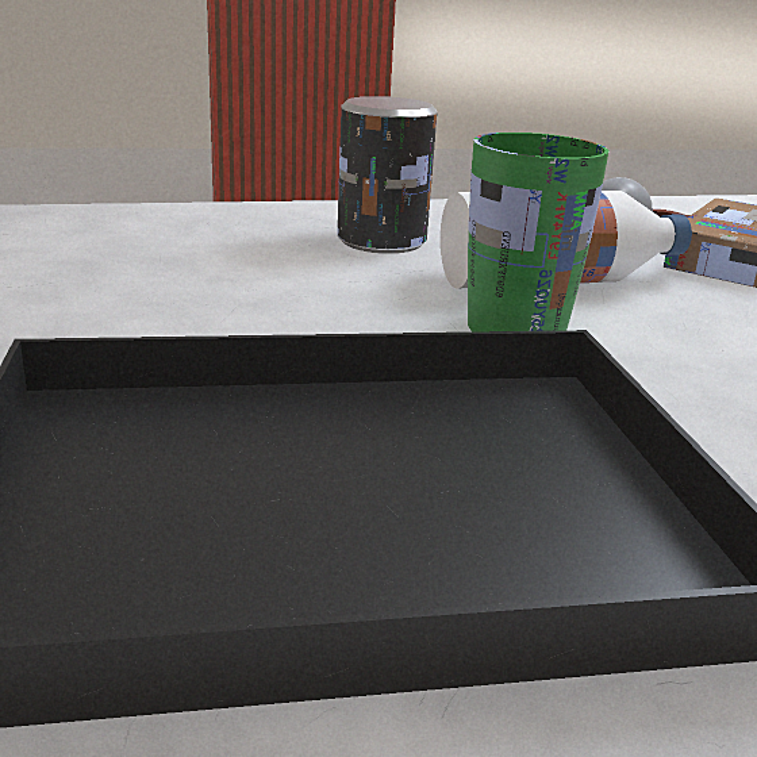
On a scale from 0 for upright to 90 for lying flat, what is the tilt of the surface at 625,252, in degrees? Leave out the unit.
2

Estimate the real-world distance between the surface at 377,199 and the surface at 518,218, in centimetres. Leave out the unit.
19

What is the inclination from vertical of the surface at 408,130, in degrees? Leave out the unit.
0

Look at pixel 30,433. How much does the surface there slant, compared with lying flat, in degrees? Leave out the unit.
0

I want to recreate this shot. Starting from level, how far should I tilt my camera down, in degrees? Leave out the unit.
26

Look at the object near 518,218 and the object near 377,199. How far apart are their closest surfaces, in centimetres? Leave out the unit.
12

